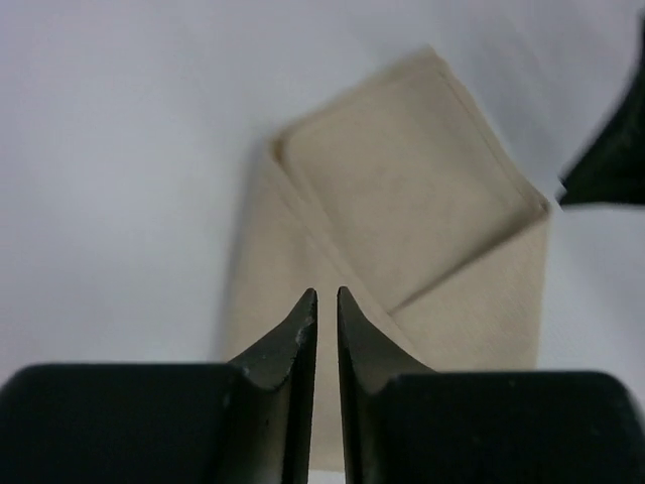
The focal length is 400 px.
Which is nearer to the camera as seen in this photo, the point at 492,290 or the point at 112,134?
the point at 112,134

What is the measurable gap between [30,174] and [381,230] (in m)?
0.24

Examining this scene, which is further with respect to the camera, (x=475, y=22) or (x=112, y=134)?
(x=475, y=22)

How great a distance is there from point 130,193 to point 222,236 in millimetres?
68

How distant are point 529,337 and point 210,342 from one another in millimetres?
251

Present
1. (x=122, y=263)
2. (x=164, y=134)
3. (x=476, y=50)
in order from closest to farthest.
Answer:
(x=122, y=263)
(x=164, y=134)
(x=476, y=50)

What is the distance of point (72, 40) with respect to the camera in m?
0.27

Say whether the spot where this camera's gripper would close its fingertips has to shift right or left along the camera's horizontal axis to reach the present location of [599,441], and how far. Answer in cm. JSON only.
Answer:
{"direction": "right", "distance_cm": 2.3}

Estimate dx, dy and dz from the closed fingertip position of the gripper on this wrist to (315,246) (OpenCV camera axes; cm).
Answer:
(-0.7, -1.7, 14.2)

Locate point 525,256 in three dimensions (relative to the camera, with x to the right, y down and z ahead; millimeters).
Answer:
(168, 11, 334)

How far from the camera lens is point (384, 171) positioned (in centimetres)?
31.5

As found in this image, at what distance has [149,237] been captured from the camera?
265 mm

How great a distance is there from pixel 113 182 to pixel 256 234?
0.10 meters

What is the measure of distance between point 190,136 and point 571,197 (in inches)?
10.92

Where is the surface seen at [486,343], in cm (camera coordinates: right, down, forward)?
(12.5, 7.8, 31.0)

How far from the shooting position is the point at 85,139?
26.5cm

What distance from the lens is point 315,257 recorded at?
0.29 meters

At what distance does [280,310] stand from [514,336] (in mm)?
190

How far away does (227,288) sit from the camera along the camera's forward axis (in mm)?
272

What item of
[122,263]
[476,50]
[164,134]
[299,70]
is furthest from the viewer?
[476,50]

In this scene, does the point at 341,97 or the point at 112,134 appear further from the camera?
the point at 341,97

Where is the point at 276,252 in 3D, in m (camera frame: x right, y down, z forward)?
(-0.037, 0.006, 0.284)

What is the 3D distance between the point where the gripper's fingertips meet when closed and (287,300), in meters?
0.14

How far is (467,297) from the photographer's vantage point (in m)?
0.31

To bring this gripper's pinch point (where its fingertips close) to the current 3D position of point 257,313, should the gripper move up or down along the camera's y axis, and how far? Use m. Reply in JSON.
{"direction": "down", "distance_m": 0.029}

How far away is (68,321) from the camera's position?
24.5 centimetres

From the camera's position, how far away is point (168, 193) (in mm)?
273
